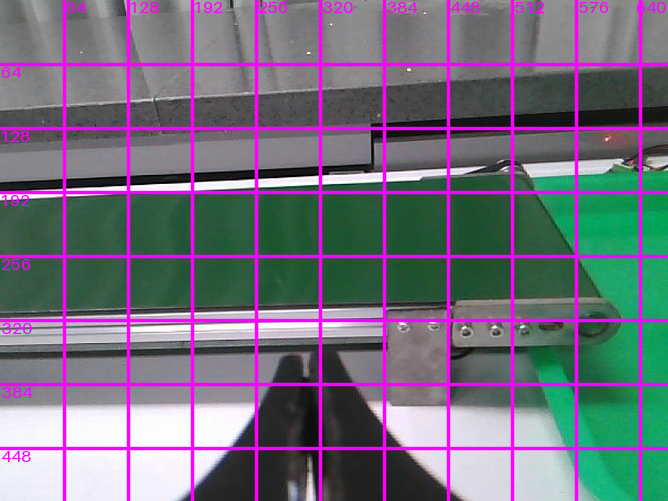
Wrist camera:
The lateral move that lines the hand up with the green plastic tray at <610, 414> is 15.8 cm to the right.
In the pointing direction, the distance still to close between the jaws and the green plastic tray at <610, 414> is 14.1 cm.
